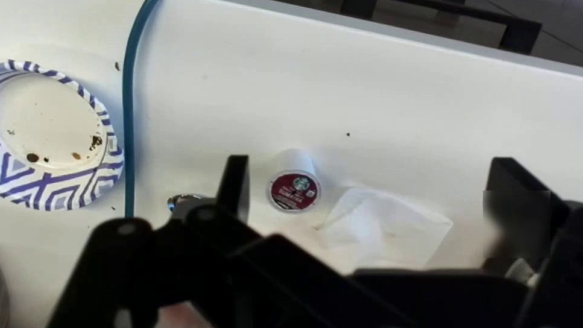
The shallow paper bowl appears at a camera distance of 40.9 centimeters.
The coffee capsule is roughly 4.6 centimeters across.
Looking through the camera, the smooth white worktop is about 39.5 centimeters away.
